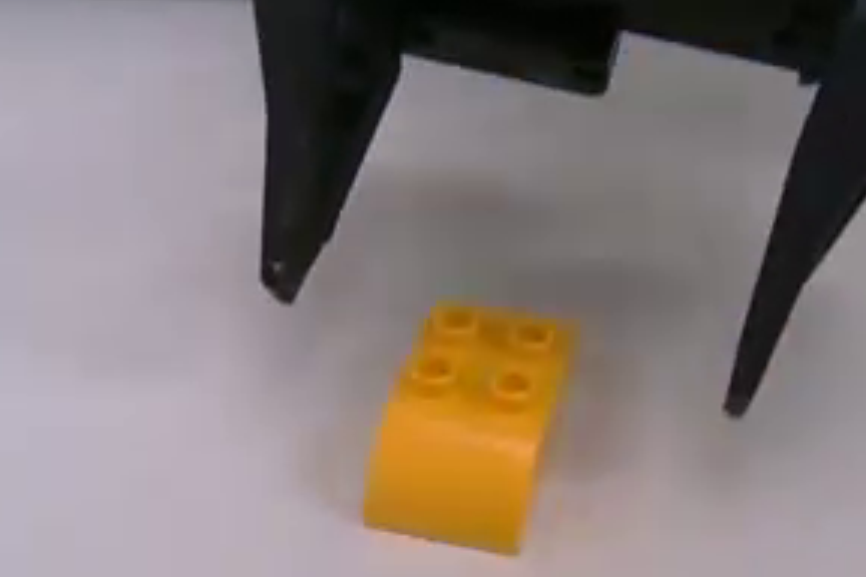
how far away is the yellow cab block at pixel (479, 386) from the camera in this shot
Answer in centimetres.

23.5

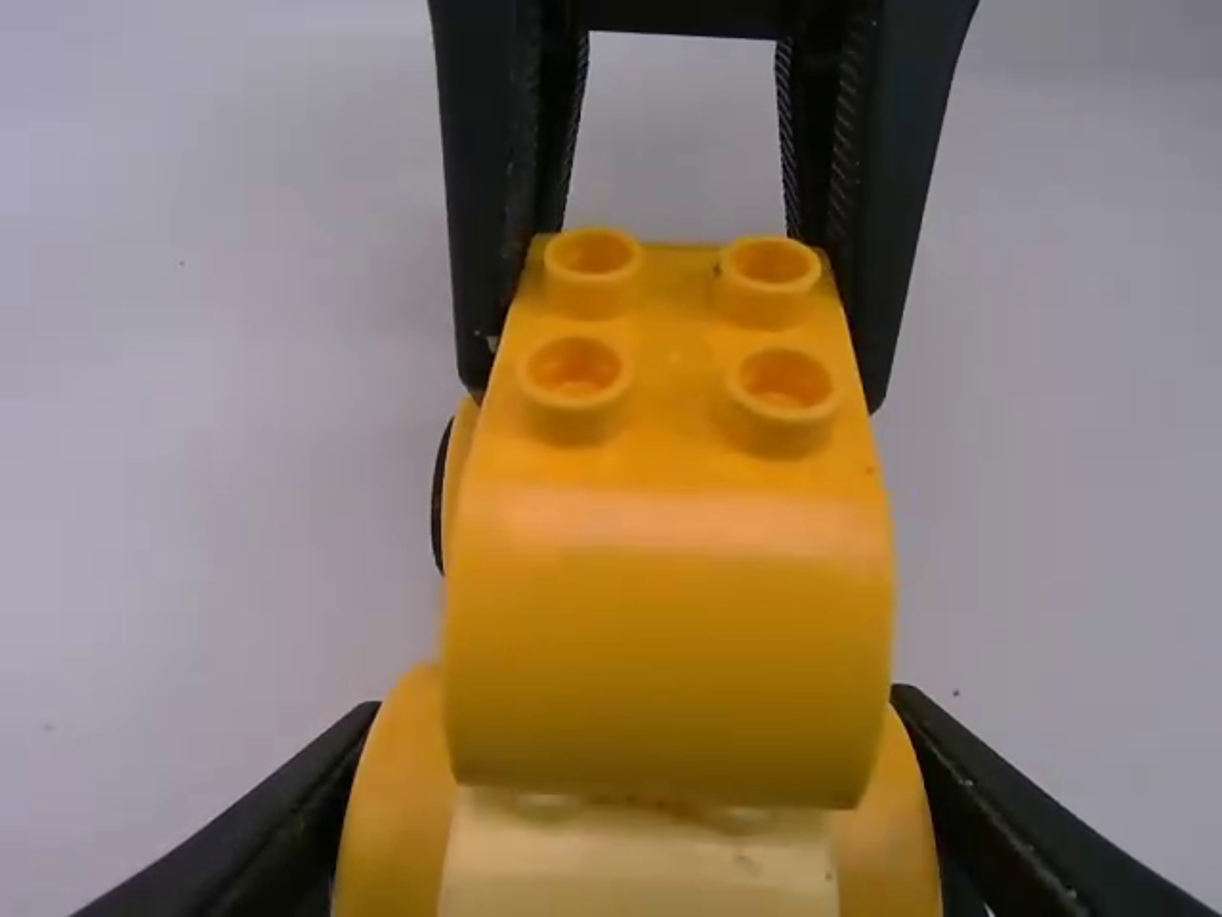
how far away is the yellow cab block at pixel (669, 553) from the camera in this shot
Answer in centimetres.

5.6

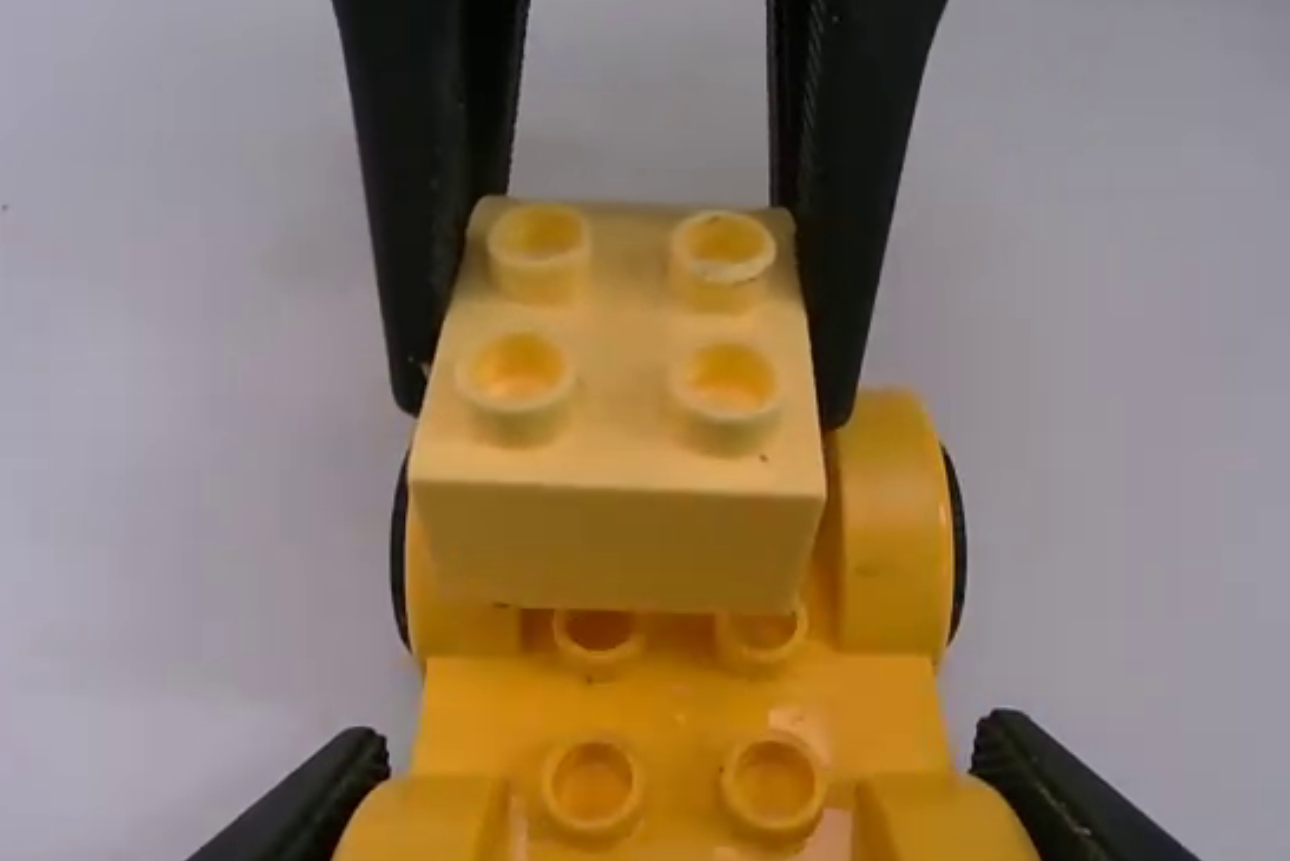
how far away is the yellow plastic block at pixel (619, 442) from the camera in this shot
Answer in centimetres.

7.4

